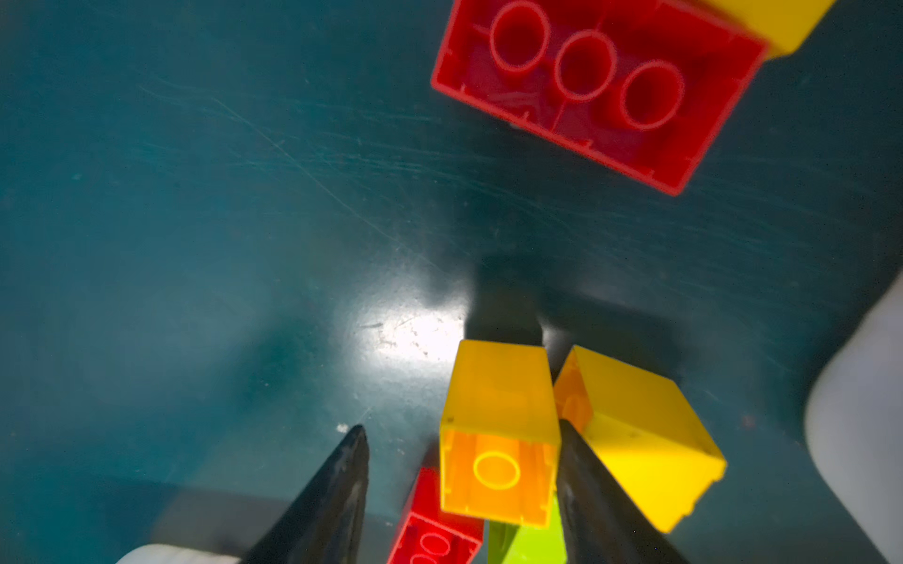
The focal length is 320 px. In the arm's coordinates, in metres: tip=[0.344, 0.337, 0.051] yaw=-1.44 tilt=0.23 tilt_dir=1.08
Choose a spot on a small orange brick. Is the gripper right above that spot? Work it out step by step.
Small orange brick: at (497, 439)
Spot straight below the gripper: (450, 440)
Error right in the picture ≈ 0.013 m
Error up in the picture ≈ 0.008 m
Picture right, in the arm's axes = (cos(yaw), sin(yaw)) = (cos(-1.44), sin(-1.44)) = (0.130, -0.991)
Picture up, in the arm's axes = (-sin(yaw), cos(yaw)) = (0.991, 0.130)
Move = error right × picture right + error up × picture up = 0.013 × (0.130, -0.991) + 0.008 × (0.991, 0.130) = (0.010, -0.012) m
New position = tip + move = (0.344, 0.337) + (0.010, -0.012) = (0.354, 0.325) m
Length of the move = √(0.010² + (-0.012)²) = 0.016 m
Lined up (within 0.02 m)? 0.016 < 0.02, so yes
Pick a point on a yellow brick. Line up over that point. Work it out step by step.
Yellow brick: at (641, 439)
Spot straight below the gripper: (450, 440)
Error right in the picture ≈ 0.052 m
Error up in the picture ≈ 0.005 m
Picture right, in the arm's axes = (cos(yaw), sin(yaw)) = (cos(-1.44), sin(-1.44)) = (0.130, -0.991)
Picture up, in the arm's axes = (-sin(yaw), cos(yaw)) = (0.991, 0.130)
Move = error right × picture right + error up × picture up = 0.052 × (0.130, -0.991) + 0.005 × (0.991, 0.130) = (0.012, -0.051) m
New position = tip + move = (0.344, 0.337) + (0.012, -0.051) = (0.356, 0.286) m
Length of the move = √(0.012² + (-0.051)²) = 0.052 m
Lined up before moving (within 0.02 m)? 0.052 ≥ 0.02, so no
